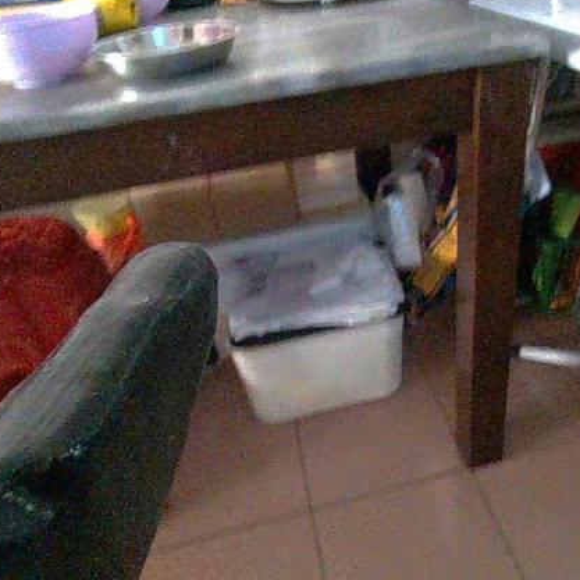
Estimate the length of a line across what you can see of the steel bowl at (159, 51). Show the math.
True span ~ 12.9 cm
Edges: (105, 62), (234, 36)
Span in pixels = sqrt((234 - 105)**2 + (62 - 36)**2) = 132 px
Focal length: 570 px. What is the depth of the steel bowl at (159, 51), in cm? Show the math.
Depth = focal length * true span / span in pixels = 570 * 12.9 / 132 = 55.7 cm
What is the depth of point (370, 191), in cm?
118.5
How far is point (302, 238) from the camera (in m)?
1.088
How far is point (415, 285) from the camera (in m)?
1.120
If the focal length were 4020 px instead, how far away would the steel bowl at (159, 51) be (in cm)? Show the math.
Depth = focal length * true span / span in pixels = 4020 * 12.9 / 132 = 392.9 cm
